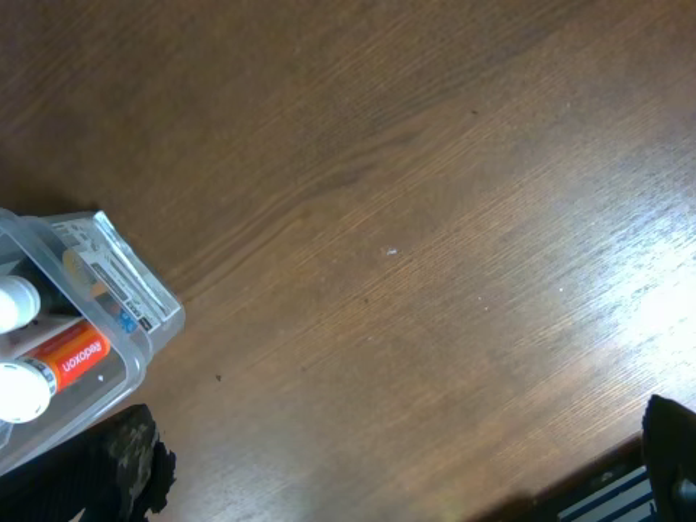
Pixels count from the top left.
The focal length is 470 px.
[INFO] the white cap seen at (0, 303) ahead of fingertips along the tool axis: 14.6 centimeters
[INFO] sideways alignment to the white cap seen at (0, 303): Left: 20.7 centimeters
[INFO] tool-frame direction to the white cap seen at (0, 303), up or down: Down
